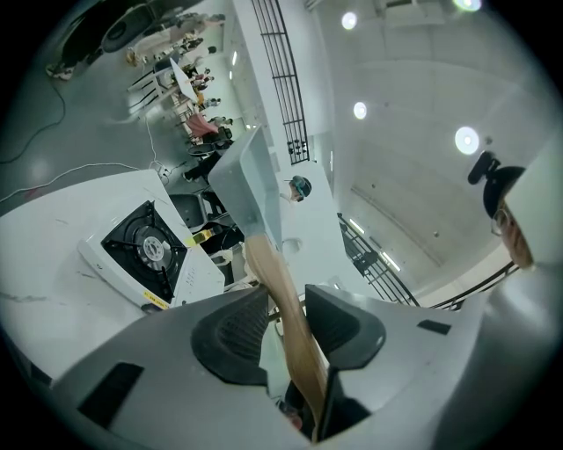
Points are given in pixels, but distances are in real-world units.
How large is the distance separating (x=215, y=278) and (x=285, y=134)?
180.35 inches

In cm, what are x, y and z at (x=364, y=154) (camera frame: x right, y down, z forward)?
(309.4, -267.9, 432.9)

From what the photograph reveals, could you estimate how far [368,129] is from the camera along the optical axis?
11.549 ft

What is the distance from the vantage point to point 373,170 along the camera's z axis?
14.382 feet

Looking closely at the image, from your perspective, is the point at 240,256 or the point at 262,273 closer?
the point at 262,273

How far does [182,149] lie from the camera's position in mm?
2277

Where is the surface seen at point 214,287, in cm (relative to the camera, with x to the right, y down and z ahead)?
(-34.6, 31.9, 57.5)

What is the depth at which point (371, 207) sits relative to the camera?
532.1cm

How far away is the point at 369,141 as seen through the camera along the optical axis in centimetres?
379.6

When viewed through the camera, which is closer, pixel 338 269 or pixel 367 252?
pixel 338 269

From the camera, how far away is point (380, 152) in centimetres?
365.0

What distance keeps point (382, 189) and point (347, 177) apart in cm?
178.9

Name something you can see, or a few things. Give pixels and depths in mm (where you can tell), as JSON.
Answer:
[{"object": "pan", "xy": [250, 180]}, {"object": "handle", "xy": [284, 302], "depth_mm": 92}]

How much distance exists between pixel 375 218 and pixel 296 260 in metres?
5.016

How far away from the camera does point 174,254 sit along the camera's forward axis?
0.337m

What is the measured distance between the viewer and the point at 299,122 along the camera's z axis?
148.77 inches

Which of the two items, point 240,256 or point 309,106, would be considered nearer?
point 240,256

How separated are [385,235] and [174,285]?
672.5cm
